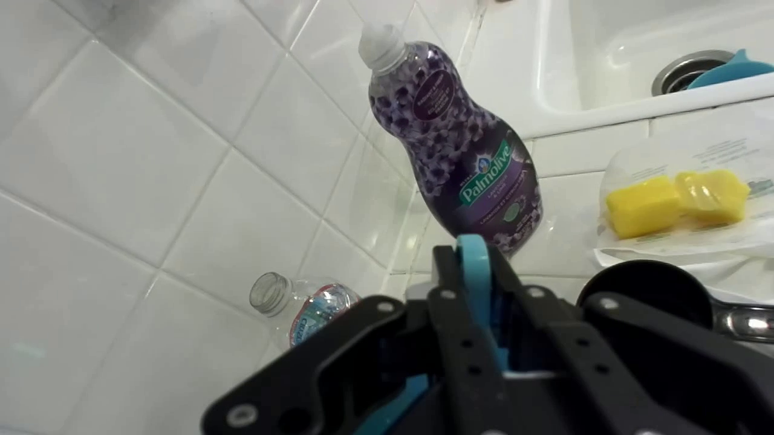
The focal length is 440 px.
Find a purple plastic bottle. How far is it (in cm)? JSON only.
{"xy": [474, 168], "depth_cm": 35.5}
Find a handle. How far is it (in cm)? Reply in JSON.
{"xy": [742, 321], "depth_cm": 24.3}
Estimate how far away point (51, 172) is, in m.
0.27
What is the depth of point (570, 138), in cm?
46.6
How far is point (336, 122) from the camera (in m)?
0.46
